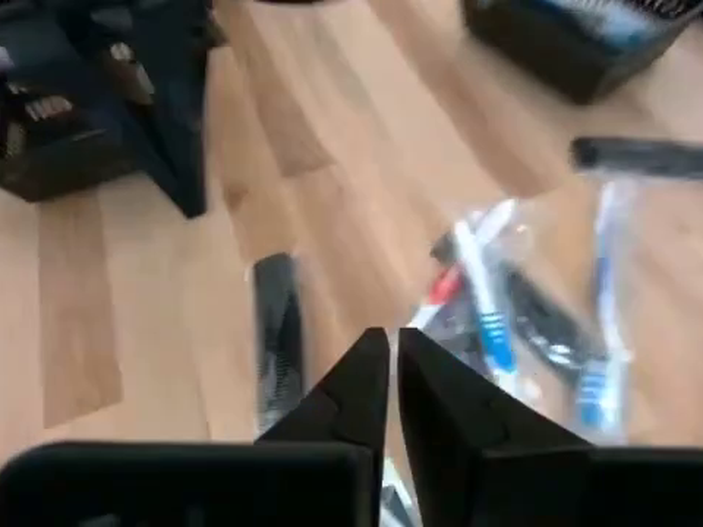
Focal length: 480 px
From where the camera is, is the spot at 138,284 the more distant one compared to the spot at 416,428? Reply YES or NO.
YES
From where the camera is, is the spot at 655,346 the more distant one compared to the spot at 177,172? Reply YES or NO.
YES
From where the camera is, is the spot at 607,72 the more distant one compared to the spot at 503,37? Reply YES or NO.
NO
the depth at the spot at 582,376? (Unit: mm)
246 millimetres
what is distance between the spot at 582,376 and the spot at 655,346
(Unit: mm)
48 millimetres
